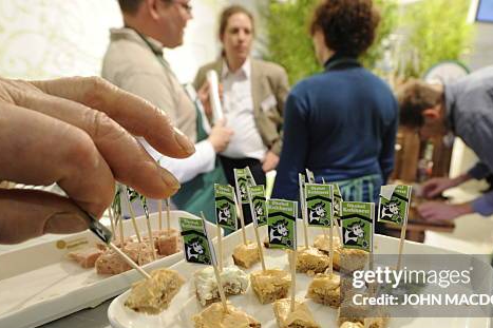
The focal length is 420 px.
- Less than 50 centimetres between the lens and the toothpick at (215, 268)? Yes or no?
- yes
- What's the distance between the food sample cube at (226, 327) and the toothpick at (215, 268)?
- about 3.5 centimetres
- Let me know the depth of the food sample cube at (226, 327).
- about 23.1 centimetres
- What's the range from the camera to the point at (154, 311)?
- about 25.2 centimetres
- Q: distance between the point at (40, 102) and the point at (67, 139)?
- about 3.3 centimetres
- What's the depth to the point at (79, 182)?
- about 18.1 centimetres
